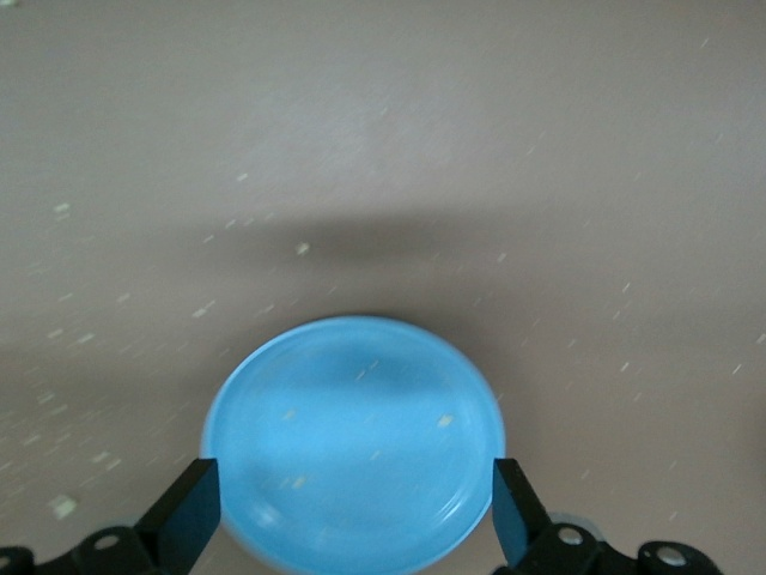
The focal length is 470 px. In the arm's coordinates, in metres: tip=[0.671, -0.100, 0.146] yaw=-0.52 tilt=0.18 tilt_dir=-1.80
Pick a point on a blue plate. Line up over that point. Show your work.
Blue plate: at (354, 436)
Going straight down, the gripper lands at: (359, 334)
Offset right in the picture ≈ -0.007 m
Offset up in the picture ≈ -0.079 m
Picture right, in the arm's axes = (cos(yaw), sin(yaw)) = (cos(-0.52), sin(-0.52)) = (0.868, -0.497)
Picture up, in the arm's axes = (-sin(yaw), cos(yaw)) = (0.497, 0.868)
Move = offset right · picture right + offset up · picture up = -0.007 · (0.868, -0.497) + (-0.079) · (0.497, 0.868) = (-0.045, -0.065) m
Target = tip + move = (0.671, -0.100) + (-0.045, -0.065) = (0.626, -0.165) m
Length of the move = √((-0.045)² + (-0.065)²) = 0.079 m
Lined up before the move (within 0.02 m)? 0.079 ≥ 0.02, so no
